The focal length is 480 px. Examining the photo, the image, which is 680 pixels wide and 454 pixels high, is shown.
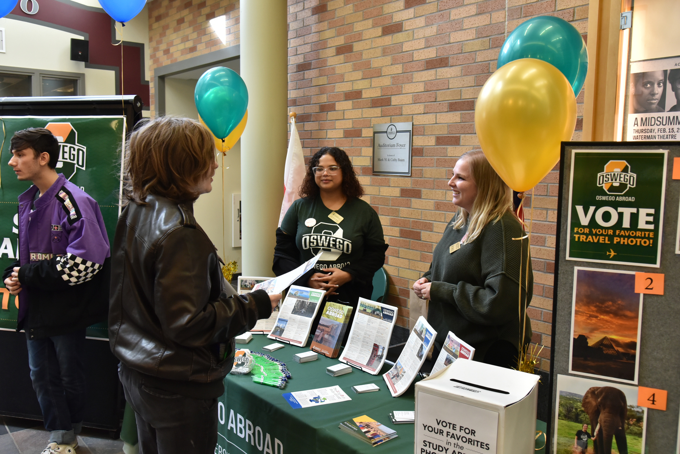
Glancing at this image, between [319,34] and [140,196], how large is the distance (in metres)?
3.16

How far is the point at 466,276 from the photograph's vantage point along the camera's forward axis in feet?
5.78

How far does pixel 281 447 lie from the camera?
1575 mm

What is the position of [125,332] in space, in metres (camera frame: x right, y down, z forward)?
(-0.61, 0.30, 1.34)

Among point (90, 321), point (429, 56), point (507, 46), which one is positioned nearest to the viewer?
point (507, 46)

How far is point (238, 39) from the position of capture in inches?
191

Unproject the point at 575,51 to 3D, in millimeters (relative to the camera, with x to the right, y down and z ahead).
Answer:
(856, -638, 1730)

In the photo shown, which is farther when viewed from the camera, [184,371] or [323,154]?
[323,154]

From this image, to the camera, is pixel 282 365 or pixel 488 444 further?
pixel 282 365

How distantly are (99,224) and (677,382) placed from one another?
2.47 metres

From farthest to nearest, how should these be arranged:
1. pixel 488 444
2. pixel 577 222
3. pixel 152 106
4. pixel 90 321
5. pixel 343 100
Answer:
1. pixel 152 106
2. pixel 343 100
3. pixel 90 321
4. pixel 577 222
5. pixel 488 444

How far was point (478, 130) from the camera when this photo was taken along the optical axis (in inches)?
55.6

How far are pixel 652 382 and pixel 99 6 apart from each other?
7295mm

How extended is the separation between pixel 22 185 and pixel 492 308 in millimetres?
2588

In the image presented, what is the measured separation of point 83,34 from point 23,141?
4843 mm

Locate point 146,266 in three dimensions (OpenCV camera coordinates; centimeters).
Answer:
(-51, 10, 125)

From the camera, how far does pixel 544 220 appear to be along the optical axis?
2721 mm

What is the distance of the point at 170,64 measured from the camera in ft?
19.4

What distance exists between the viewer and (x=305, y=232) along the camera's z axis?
252cm

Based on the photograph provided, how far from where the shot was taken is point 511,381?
46.5 inches

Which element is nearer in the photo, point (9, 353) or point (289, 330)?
point (289, 330)

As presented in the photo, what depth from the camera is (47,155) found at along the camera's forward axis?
234 cm

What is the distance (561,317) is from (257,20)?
3.43 metres
